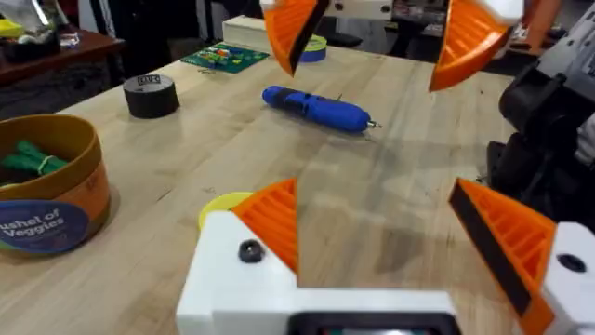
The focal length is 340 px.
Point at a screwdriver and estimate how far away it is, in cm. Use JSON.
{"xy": [337, 114], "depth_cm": 55.5}
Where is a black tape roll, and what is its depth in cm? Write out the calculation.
Location: (150, 89)
Edges: (127, 102), (174, 90)
Apparent span = √((174 - 127)² + (102 - 90)²) = 49 px
Physical span ≈ 8.0 cm
Depth = focal length · physical span / apparent span = 340 · 8.0 / 49 = 55.5 cm
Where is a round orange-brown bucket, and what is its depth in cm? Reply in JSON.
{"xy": [54, 207], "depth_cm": 30.9}
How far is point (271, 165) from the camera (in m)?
0.490
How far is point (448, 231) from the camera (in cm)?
39.6
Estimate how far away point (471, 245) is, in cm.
38.0
